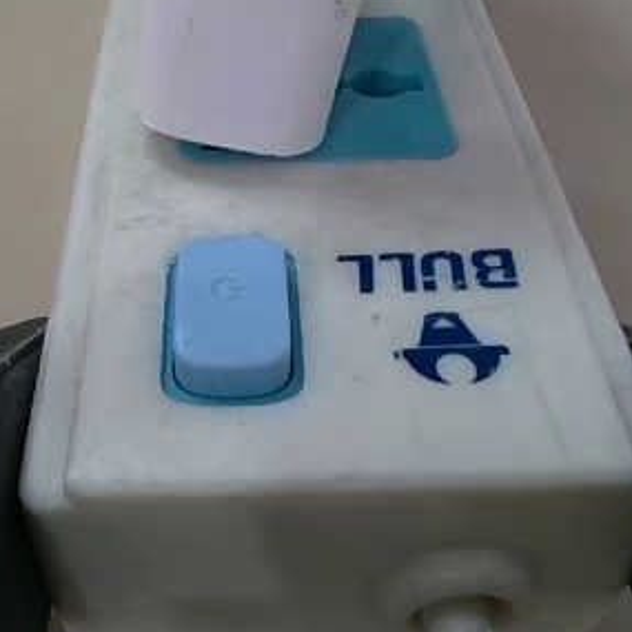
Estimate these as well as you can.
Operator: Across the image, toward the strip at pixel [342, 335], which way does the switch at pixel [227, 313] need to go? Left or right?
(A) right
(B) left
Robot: A
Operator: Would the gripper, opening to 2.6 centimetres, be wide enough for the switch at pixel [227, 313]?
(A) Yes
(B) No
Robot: A
